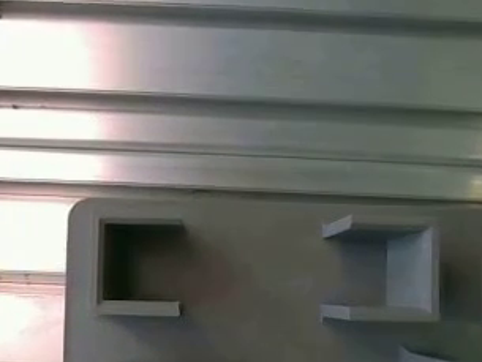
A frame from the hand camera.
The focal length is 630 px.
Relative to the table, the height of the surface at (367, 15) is 0.000 m.
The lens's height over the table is 0.268 m.
